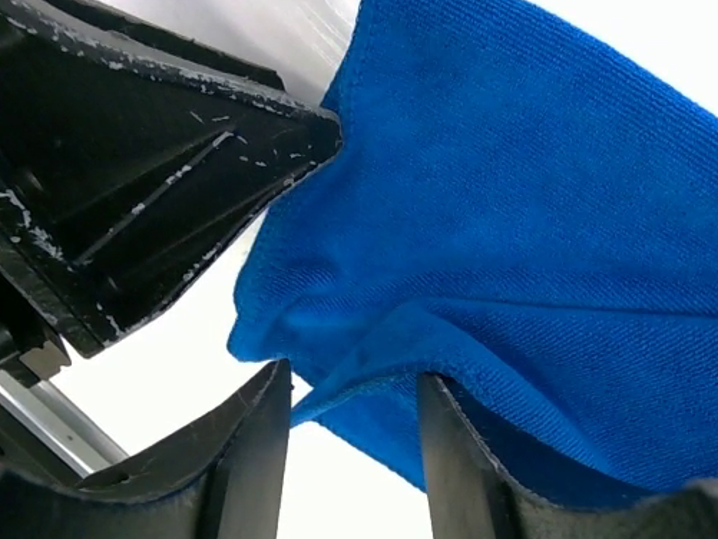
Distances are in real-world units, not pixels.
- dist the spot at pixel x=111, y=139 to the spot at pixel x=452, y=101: 3.5 inches
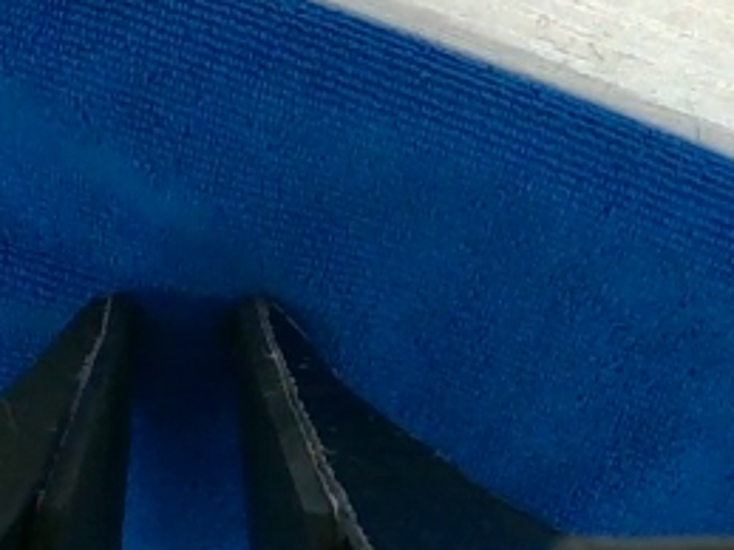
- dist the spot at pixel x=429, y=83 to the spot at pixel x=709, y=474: 2.7 inches
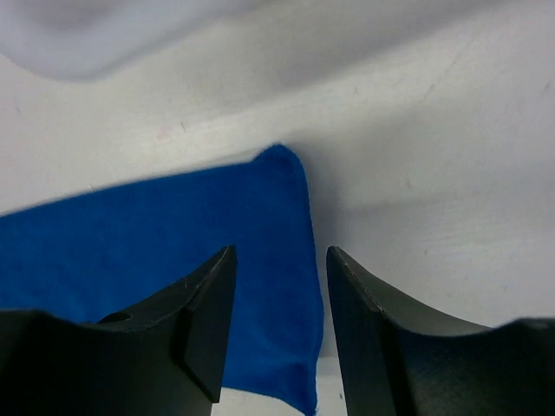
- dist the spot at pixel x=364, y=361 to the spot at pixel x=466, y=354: 1.7 inches
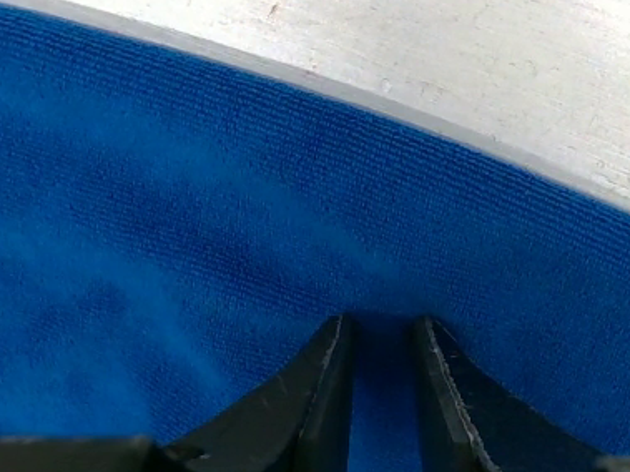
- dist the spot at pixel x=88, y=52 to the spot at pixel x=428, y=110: 3.0 inches
